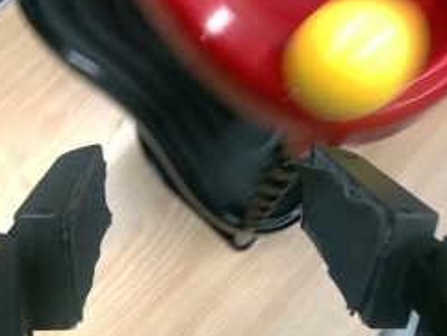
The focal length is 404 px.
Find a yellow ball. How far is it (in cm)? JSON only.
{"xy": [357, 51], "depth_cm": 9.2}
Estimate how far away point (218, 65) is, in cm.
11.9
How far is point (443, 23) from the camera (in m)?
0.132
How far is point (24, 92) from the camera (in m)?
0.497
